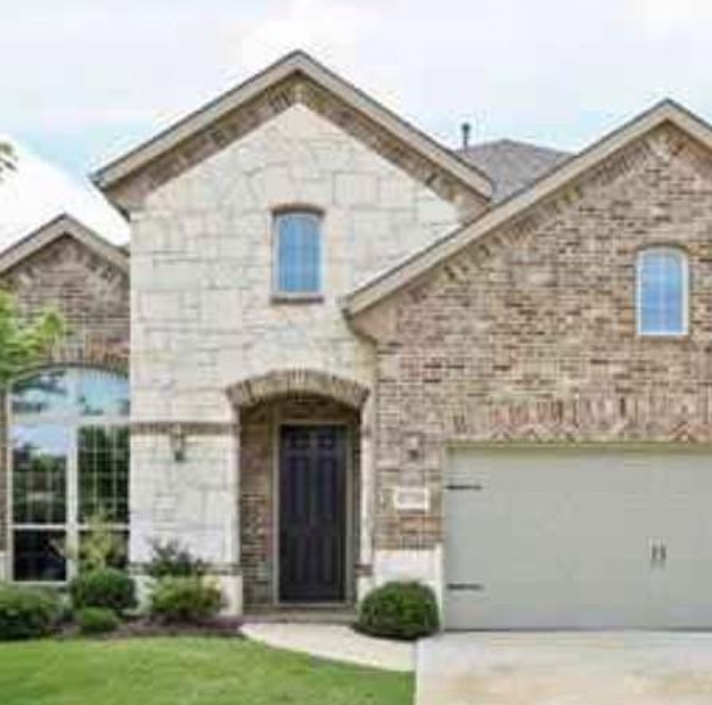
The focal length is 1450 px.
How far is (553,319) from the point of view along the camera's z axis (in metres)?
17.2

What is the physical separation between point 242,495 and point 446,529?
9.96 ft

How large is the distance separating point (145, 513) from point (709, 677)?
7.69 m

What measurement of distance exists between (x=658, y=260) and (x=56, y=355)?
7.98 m

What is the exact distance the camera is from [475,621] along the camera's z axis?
1726 centimetres

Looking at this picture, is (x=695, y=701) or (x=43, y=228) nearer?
(x=695, y=701)

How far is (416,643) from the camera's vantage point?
53.3 ft

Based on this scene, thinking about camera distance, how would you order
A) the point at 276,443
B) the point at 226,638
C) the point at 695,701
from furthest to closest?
the point at 276,443, the point at 226,638, the point at 695,701

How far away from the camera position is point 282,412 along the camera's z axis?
19.2 m

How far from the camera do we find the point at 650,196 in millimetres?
17229

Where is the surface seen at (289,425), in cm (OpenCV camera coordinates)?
(-87, 96, 1918)

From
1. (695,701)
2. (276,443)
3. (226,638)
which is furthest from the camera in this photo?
(276,443)

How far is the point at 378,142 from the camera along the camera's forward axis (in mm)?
18495

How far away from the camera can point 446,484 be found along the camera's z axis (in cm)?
1733

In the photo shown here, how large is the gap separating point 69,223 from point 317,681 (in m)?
8.52

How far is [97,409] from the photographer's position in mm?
19597

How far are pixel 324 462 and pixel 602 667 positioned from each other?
18.9 ft

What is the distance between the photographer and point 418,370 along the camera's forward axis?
56.8ft

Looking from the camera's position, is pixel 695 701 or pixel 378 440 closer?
pixel 695 701

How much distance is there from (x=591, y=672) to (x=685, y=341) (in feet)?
15.3

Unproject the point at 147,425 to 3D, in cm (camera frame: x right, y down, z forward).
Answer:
(-263, 92, 1860)

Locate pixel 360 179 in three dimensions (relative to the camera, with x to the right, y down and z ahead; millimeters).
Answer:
(61, -2217, 18525)
